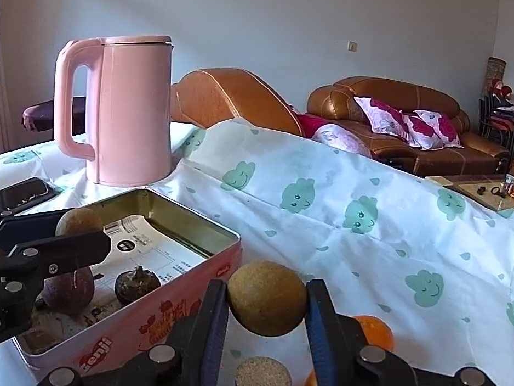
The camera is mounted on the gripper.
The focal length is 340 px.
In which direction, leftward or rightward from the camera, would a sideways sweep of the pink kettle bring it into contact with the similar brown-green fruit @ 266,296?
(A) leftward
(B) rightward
B
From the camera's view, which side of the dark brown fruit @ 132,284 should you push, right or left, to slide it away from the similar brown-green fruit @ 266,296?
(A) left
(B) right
B
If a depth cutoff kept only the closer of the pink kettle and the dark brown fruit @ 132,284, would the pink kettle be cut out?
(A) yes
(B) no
A
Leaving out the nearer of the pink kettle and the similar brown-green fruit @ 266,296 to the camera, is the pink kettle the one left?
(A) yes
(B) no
A
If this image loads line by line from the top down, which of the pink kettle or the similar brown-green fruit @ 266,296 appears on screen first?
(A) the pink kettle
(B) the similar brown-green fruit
A
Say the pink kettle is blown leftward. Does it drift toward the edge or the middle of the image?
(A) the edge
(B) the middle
A
